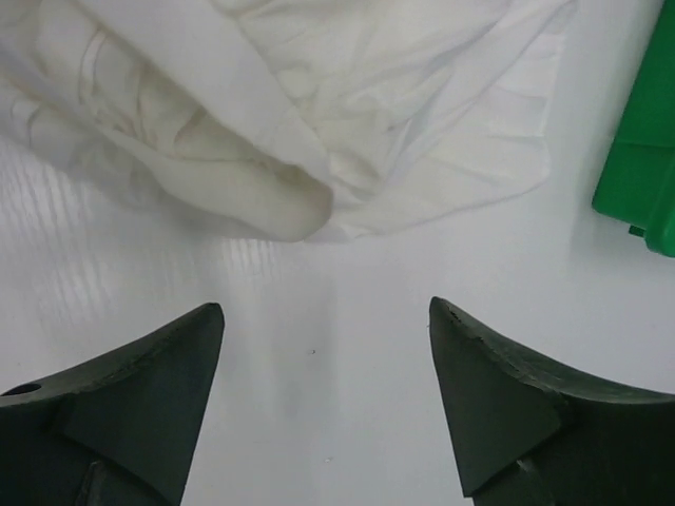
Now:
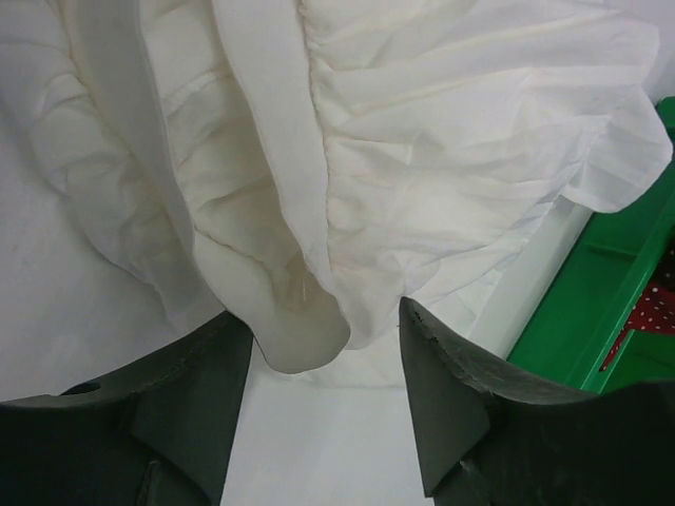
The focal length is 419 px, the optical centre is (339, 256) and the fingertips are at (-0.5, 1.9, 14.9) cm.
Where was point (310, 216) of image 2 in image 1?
[248, 107]
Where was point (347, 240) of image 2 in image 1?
[312, 104]
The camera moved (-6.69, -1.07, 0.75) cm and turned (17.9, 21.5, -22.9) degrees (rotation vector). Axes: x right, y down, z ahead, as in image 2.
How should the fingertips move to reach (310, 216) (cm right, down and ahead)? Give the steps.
Match in image 1: (248, 107)
Lens distortion: small
With the camera's turn undone = (248, 107) rotated by (-17.9, -21.5, 22.9) degrees = (126, 174)
Shift in x = 126 - 310 = -184 px
Pixels from centre = 126 - 339 = -213 px
Depth = (focal length * move right - pixels from centre * move ahead) / shift = (419 * (-6.69) - (-213) * 0.75) / (-184) = (-2803.11 - (-159.75)) / (-184) = -2643.36 / (-184) = 14.4 cm
Right of the camera = (x - centre x) * depth / focal length = (310 - 339) * 14.4 / 419 = -1.0 cm
Down from the camera = (y - centre y) * depth / focal length = (216 - 256) * 14.4 / 419 = -1.4 cm
From the fingertips = (right, down, depth) - fingertips = (-1.0, -1.4, 14.4) - (-0.5, 1.9, 14.9) = (-0.5, -3.3, -0.5) cm
Between the fingers? no
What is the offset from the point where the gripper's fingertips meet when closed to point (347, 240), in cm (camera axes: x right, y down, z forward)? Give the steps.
Match in image 1: (312, 104)
Lens distortion: small
With the camera's turn undone = (312, 104) rotated by (-17.9, -21.5, 22.9) degrees = (192, 203)
Shift in x = 192 - 347 = -155 px
Pixels from centre = 192 - 339 = -147 px
Depth = (focal length * move right - pixels from centre * move ahead) / shift = (419 * (-6.69) - (-147) * 0.75) / (-155) = (-2803.11 - (-110.25)) / (-155) = -2692.86 / (-155) = 17.4 cm
Right of the camera = (x - centre x) * depth / focal length = (347 - 339) * 17.4 / 419 = 0.3 cm
Down from the camera = (y - centre y) * depth / focal length = (240 - 256) * 17.4 / 419 = -0.7 cm
From the fingertips = (right, down, depth) - fingertips = (0.3, -0.7, 17.4) - (-0.5, 1.9, 14.9) = (0.8, -2.6, 2.5) cm
Between the fingers? no
